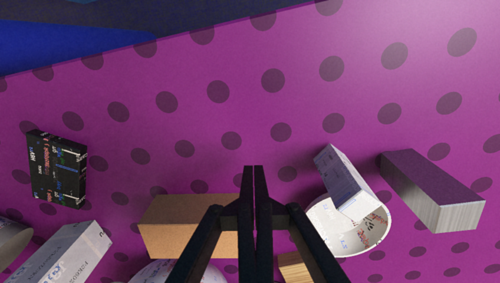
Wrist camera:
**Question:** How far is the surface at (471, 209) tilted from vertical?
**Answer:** 90 degrees.

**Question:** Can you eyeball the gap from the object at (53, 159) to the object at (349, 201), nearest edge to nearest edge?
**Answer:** 20.7 centimeters.

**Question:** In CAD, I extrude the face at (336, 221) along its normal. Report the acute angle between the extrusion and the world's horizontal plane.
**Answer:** 90 degrees.

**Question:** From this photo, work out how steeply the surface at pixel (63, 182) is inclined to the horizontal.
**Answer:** 0 degrees.

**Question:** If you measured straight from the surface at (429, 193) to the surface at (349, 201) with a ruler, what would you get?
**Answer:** 5.5 centimeters.

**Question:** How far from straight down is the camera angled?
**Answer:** 26 degrees.

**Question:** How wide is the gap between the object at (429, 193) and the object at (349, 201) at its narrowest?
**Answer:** 3.1 centimeters.

